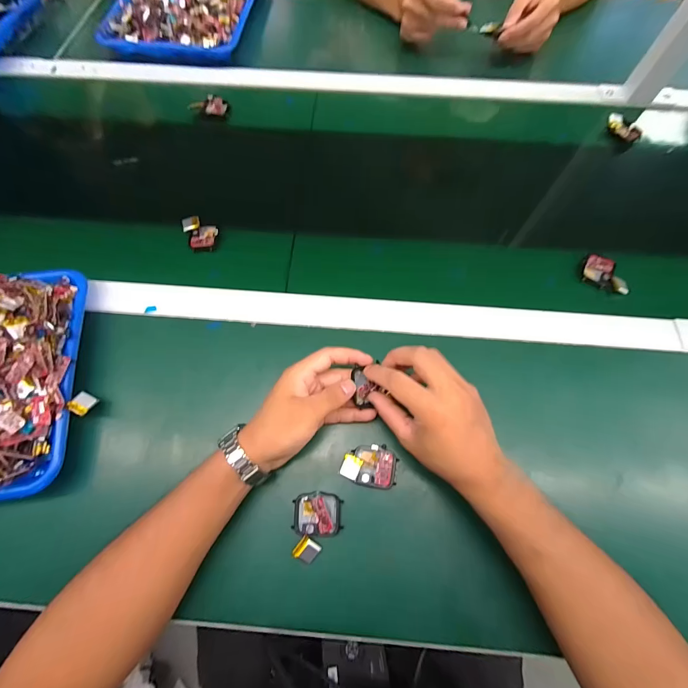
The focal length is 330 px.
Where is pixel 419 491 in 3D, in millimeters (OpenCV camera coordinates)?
(76, 149, 333)

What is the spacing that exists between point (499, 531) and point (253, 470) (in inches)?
8.34

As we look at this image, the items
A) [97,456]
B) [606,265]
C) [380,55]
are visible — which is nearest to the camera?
[97,456]

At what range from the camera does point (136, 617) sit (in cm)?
25.8

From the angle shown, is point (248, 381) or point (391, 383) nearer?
point (391, 383)

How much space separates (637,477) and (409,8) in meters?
0.733

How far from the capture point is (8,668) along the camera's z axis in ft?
0.776

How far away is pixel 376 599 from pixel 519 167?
1198 mm

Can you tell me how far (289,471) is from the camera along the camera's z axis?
0.348 metres

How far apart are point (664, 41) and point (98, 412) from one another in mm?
888

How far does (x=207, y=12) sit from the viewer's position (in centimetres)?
57.9

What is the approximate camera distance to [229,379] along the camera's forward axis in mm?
374

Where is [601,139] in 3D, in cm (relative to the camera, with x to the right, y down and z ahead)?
(41.2, -32.7, 52.9)

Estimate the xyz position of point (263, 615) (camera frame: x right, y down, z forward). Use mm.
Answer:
(-73, 243, 297)

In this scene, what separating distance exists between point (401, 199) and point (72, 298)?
115.7cm

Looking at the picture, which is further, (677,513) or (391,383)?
(677,513)

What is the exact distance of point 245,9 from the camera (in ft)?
1.953

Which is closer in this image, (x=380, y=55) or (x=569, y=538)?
(x=569, y=538)

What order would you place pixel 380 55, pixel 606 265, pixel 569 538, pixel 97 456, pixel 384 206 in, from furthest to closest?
pixel 384 206
pixel 380 55
pixel 606 265
pixel 97 456
pixel 569 538

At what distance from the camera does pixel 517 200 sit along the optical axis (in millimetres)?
1091

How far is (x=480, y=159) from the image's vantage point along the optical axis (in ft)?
3.587

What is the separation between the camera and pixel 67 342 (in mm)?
358

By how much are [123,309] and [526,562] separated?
1.590ft
